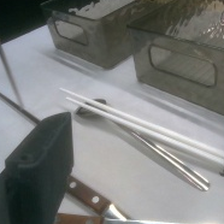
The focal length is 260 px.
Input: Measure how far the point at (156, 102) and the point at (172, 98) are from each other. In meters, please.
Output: approximately 0.021m
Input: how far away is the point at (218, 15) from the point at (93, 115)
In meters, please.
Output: approximately 0.289m
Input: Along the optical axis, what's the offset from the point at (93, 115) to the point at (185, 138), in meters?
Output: approximately -0.056m
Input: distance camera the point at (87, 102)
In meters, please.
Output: approximately 0.329m
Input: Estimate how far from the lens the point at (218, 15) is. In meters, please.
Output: approximately 0.432m
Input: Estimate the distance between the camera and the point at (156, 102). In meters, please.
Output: approximately 0.306m
